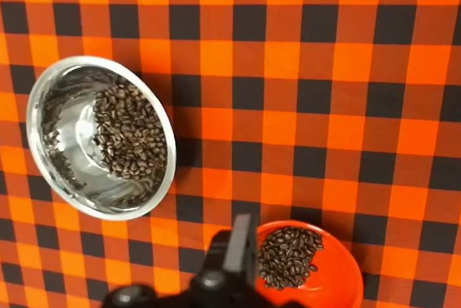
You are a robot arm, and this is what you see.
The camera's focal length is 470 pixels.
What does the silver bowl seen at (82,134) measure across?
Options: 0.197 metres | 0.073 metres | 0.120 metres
0.197 metres
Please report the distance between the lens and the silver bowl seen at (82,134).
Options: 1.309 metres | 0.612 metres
0.612 metres
